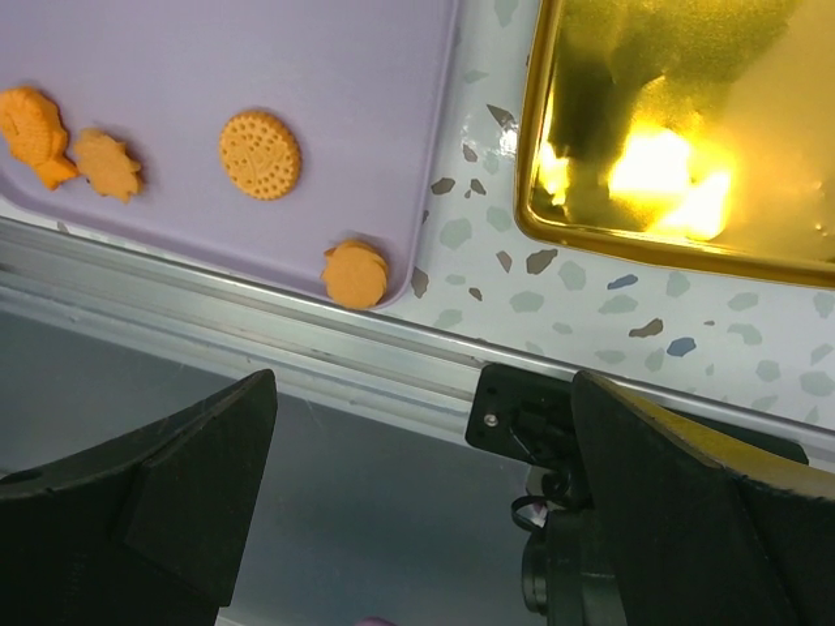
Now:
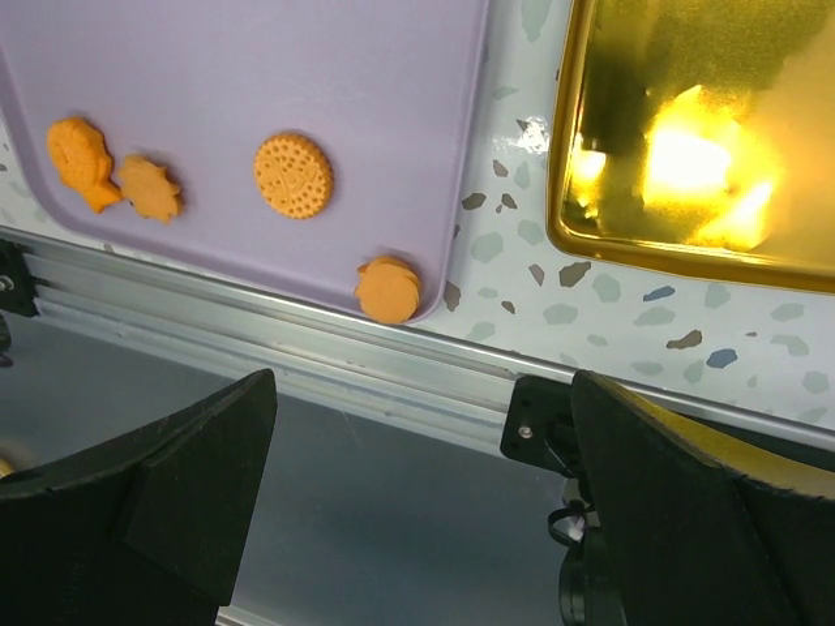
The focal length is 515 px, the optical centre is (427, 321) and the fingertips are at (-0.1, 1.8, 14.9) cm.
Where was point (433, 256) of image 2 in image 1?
[402, 240]
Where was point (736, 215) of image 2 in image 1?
[695, 206]
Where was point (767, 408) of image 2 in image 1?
[723, 396]
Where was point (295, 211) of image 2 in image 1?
[261, 192]
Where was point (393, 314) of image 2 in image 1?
[360, 300]
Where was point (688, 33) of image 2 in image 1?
[654, 23]
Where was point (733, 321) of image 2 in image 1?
[693, 310]
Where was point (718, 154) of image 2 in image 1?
[679, 145]
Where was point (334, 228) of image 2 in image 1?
[301, 211]
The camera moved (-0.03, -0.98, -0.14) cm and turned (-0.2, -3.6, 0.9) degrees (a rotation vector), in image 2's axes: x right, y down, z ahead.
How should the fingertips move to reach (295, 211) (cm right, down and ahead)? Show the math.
In image 1: (261, 192)
Lens distortion: small, but there's too little parallax to triangulate reliably
Estimated depth ≈ 30.0 cm
Right of the camera = (x - centre x) · depth / focal length = (295 - 427) · 30.0 / 515 = -7.7 cm
Down from the camera = (y - centre y) · depth / focal length = (211 - 321) · 30.0 / 515 = -6.4 cm
Offset = (right, down, depth) - fingertips = (-7.7, -6.4, 30.0) - (-0.1, 1.8, 14.9) = (-7.6, -8.2, 15.1) cm
Is that point where the fingertips would close? no
